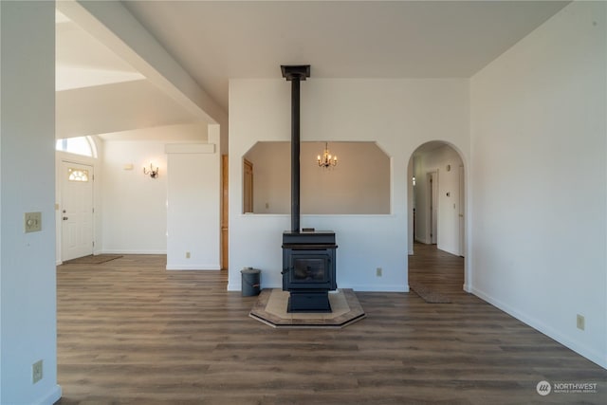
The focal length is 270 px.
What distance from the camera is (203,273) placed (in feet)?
16.0

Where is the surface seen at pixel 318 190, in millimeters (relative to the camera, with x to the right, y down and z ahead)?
(338, -284, 6328)

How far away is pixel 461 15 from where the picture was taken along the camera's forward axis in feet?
8.29

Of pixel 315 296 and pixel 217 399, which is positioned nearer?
pixel 217 399

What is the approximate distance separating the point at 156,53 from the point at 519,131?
4.06m

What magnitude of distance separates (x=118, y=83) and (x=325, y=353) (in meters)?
3.95

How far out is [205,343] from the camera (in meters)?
2.51

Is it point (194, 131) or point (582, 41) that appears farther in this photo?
point (194, 131)

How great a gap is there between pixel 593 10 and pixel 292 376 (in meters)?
3.75

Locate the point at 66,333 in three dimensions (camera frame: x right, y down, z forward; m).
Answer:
(-2.32, 1.28, 2.70)

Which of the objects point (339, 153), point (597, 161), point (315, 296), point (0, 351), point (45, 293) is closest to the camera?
point (0, 351)

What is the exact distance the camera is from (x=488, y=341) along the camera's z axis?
100 inches

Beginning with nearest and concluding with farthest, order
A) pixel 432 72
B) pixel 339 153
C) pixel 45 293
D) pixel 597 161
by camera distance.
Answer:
1. pixel 45 293
2. pixel 597 161
3. pixel 432 72
4. pixel 339 153

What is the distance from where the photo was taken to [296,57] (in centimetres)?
332

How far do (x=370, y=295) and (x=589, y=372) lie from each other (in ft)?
6.90

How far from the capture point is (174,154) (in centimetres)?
518

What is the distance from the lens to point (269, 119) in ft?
12.9

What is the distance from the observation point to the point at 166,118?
4934 millimetres

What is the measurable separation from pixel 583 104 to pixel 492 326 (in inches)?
87.3

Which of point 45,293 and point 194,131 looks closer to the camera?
point 45,293

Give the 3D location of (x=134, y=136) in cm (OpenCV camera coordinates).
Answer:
(-397, -156, 645)

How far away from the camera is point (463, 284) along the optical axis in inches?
167

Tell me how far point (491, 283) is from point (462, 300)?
0.42 meters
